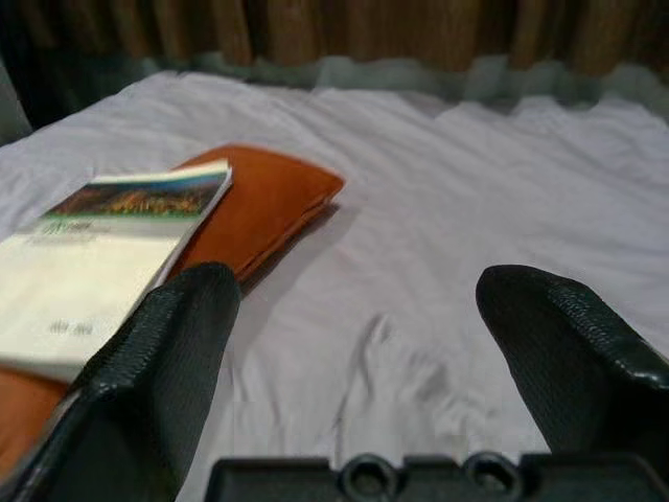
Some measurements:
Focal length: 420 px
1. What's the depth of pixel (299,187) in this frame? (in centimeters)
55.4 centimeters
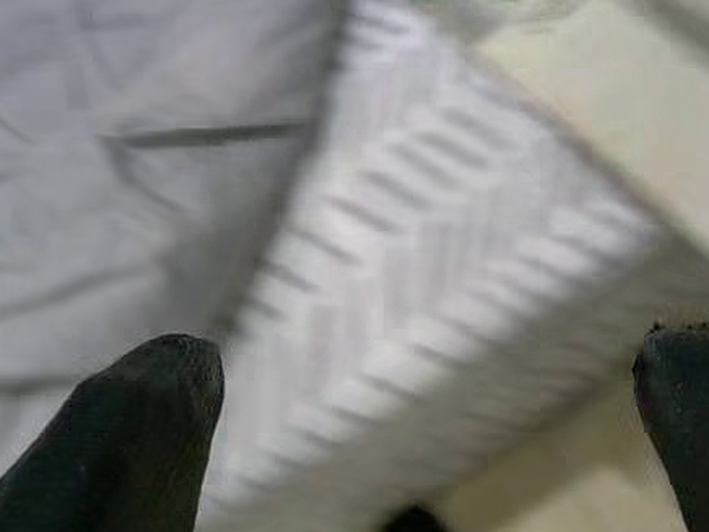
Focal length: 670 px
2. What's the depth of pixel (34,322) in this frame? (in centimeters)
21.1 centimeters
